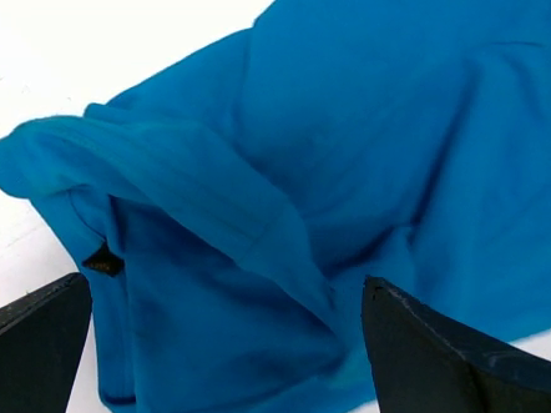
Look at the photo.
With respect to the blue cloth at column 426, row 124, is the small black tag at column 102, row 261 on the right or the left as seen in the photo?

Left

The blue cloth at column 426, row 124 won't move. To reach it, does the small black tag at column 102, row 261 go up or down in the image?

Up

